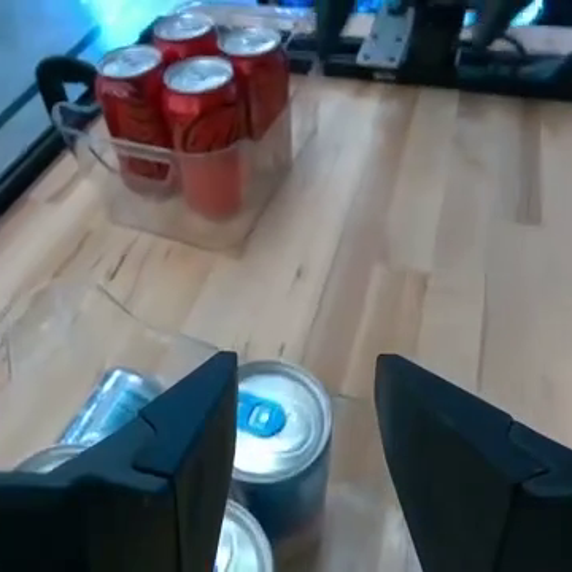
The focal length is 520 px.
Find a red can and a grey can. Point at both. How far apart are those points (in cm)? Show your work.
Red can: pixel (200, 89), depth ≈ 38.9 cm
Grey can: pixel (243, 545), depth ≈ 16.8 cm
Gap in the image plane ≈ 24.0 cm
Depth gap = 38.9 − 16.8 = 22.1 cm
Total distance = √(gap in the image plane² + depth gap²) = √(24.0² + 22.1²) = 32.6 cm
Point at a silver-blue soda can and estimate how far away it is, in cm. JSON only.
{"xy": [126, 390], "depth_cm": 30.5}
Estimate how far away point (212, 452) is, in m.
0.078
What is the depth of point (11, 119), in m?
2.249
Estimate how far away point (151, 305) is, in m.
0.417
